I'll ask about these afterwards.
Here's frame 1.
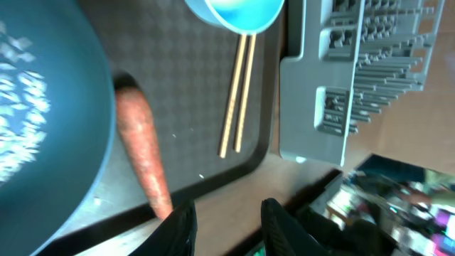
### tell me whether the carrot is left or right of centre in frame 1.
left

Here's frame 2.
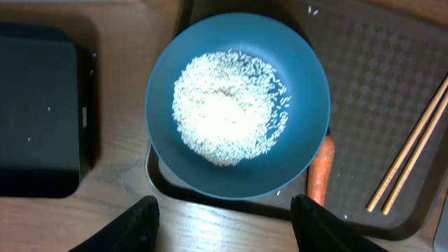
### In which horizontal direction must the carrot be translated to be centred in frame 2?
left

